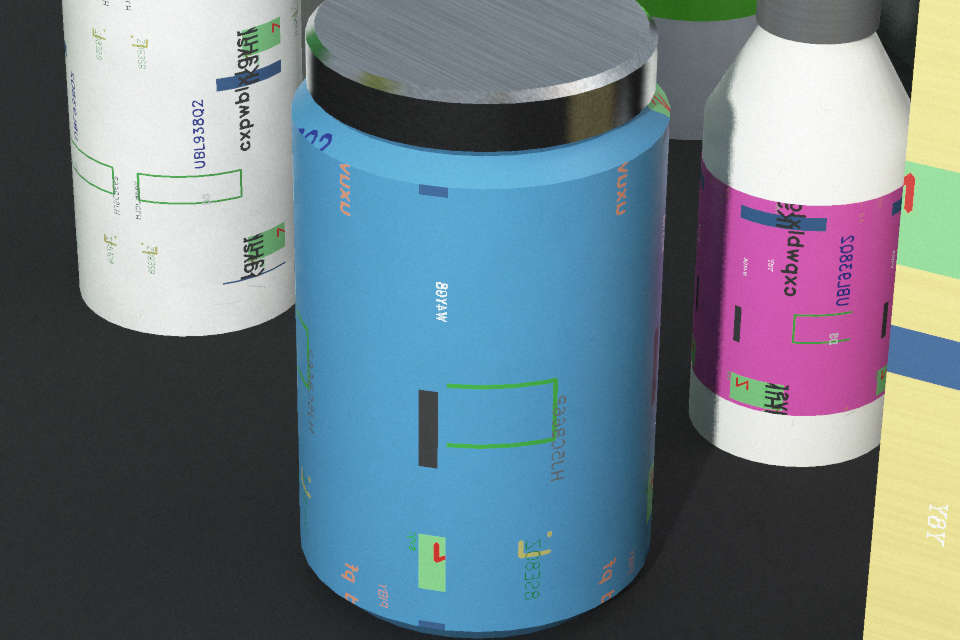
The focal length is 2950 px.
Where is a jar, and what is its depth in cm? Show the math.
Location: (478, 306)
Opposite edges: (296, 319), (660, 319)
Apparent size = 660 - 296 = 364 px
Physical size ≈ 8.2 cm
Depth = focal length × physical size / apparent size = 2950 × 8.2 / 364 = 66.5 cm
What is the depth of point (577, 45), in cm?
63.4
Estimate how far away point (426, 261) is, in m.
0.627
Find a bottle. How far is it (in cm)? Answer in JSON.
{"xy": [799, 237], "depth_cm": 71.6}
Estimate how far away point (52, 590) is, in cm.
69.5
